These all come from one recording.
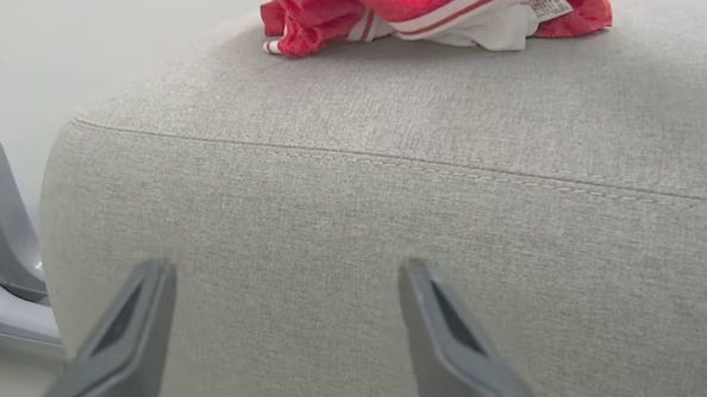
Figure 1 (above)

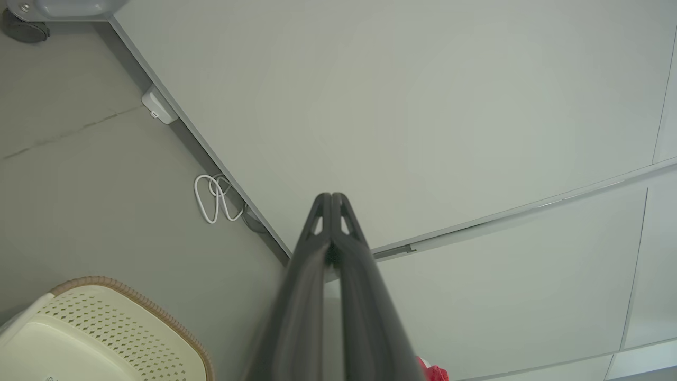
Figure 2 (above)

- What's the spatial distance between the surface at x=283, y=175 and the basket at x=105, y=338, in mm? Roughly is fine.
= 520
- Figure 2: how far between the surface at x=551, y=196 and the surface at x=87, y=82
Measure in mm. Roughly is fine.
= 1256
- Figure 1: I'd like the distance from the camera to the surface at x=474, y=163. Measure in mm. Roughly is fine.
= 291
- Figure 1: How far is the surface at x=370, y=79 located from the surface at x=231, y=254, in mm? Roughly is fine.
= 131
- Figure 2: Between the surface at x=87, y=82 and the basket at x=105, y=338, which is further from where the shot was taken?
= surface at x=87, y=82
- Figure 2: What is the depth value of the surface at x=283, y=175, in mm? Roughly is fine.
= 784
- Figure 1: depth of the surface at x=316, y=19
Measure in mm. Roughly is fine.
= 364
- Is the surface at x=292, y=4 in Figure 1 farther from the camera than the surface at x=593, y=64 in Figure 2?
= Nope
